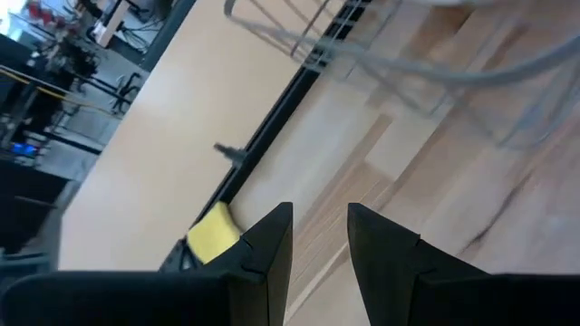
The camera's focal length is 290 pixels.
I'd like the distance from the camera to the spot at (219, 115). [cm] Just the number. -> 55.7
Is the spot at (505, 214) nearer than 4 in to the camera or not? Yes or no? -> No
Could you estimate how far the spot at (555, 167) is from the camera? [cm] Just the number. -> 20.1
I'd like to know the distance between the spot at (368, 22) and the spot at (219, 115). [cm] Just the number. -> 31.3
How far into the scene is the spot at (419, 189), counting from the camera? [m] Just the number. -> 0.257
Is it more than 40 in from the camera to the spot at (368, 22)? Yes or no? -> No
